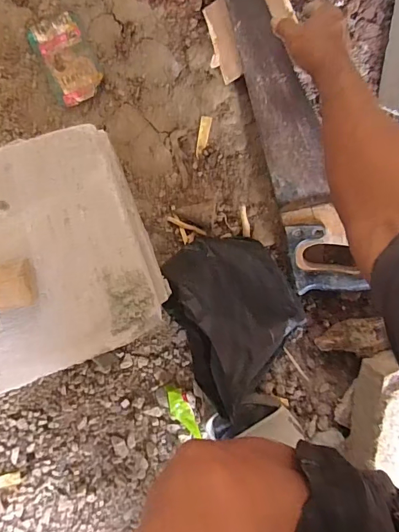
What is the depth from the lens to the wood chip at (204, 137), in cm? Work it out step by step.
Edges: (207, 115), (199, 158)
Real size parallel to the image plane ≈ 6.2 cm
Apparent size = √((207 − 199)² + (158 − 115)²) = 44 px
Focal length ≈ 410 px
Depth = focal length × real size / apparent size = 410 × 6.2 / 44 = 57.8 cm
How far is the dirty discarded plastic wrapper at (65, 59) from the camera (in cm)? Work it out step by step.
Edges: (46, 19), (87, 101)
Real size parallel to the image plane ≈ 12.4 cm
Apparent size = √((87 − 46)² + (101 − 19)²) = 92 px
Depth = focal length × real size / apparent size = 410 × 12.4 / 92 = 55.3 cm
